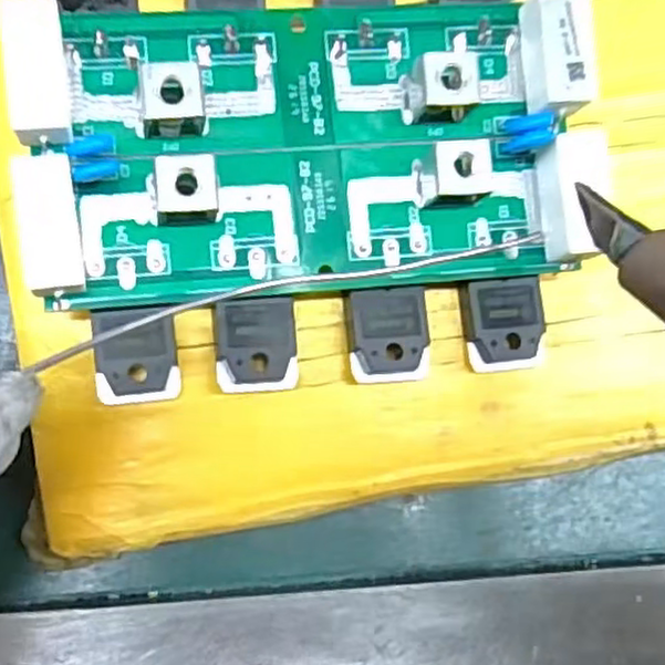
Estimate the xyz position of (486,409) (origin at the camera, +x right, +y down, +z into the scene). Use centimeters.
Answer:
(3.1, 1.6, 16.0)

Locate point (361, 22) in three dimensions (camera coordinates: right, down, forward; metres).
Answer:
(0.005, -0.059, 0.153)

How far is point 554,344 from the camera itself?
0.165 m

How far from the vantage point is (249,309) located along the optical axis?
14.5 centimetres

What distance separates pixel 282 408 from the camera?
149mm

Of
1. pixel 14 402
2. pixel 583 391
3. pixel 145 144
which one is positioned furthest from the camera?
pixel 583 391

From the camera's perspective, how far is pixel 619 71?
17.6 cm

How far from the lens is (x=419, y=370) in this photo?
15.3 centimetres

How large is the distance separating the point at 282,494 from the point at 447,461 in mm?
34

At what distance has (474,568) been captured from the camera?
6.73 inches

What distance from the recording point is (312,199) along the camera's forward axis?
14.7 cm

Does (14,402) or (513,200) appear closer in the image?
(14,402)

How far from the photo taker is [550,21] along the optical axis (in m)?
0.153

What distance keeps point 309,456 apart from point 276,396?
0.014m

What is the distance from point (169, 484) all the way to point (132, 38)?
0.083 m

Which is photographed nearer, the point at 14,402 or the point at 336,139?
the point at 14,402

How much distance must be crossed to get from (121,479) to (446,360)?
2.73 inches

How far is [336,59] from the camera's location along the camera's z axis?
151 mm

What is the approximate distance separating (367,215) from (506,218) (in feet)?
0.091

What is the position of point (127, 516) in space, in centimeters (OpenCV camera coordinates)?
(-3.9, 3.5, 14.1)

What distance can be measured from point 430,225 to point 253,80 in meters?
0.043

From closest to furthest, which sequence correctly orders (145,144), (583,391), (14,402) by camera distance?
(14,402) < (145,144) < (583,391)
